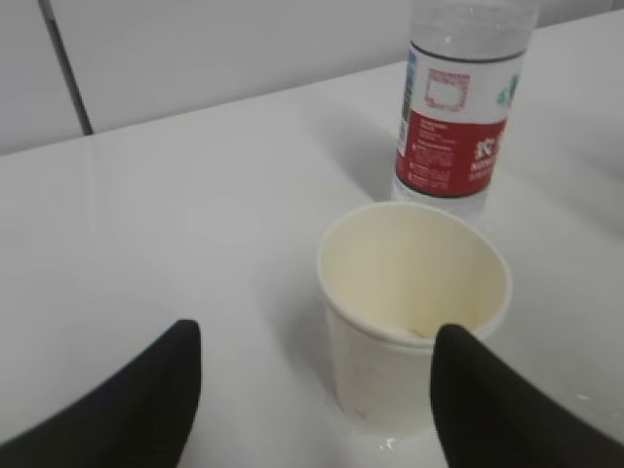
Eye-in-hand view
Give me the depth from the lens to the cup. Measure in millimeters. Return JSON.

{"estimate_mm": 229}

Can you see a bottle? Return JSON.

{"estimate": true}

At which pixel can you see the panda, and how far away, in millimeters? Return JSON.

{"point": null, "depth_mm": null}

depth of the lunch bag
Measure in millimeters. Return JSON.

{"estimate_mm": null}

